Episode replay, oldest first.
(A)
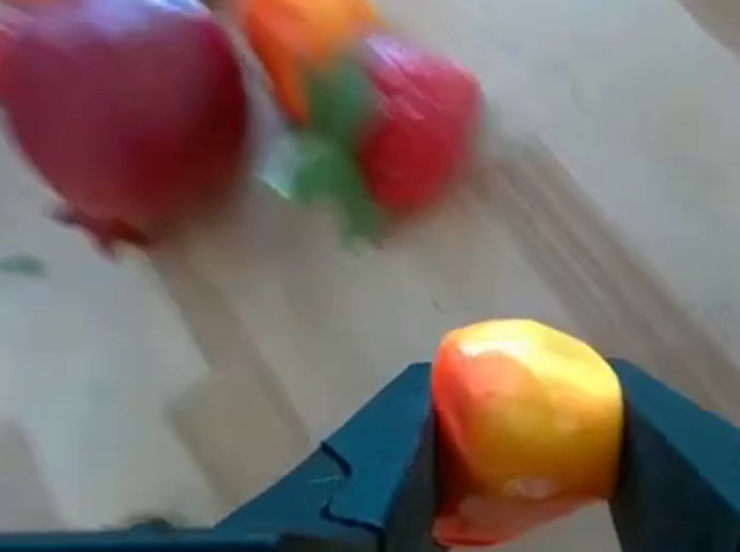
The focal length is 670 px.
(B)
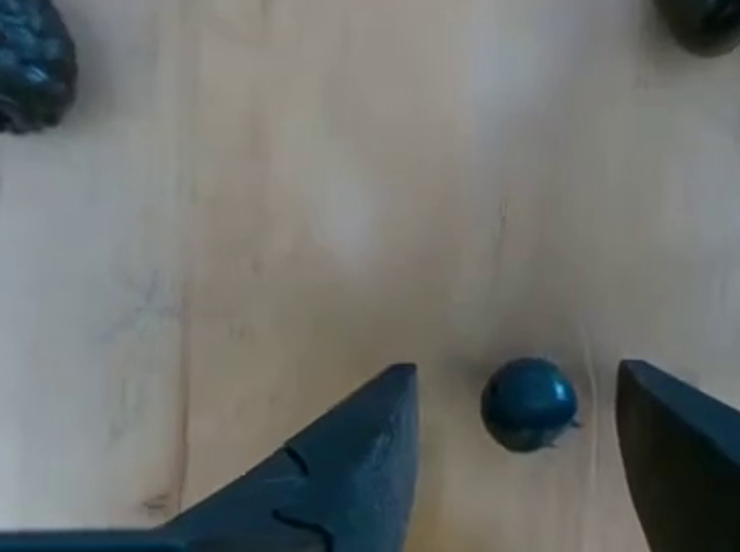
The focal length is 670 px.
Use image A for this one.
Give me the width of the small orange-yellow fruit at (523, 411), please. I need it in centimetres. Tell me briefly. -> The small orange-yellow fruit at (523, 411) is roughly 2.4 centimetres across.
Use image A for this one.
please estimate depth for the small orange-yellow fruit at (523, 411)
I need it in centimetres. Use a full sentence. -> Relative to the camera, the small orange-yellow fruit at (523, 411) sits at a depth of 8.6 centimetres.
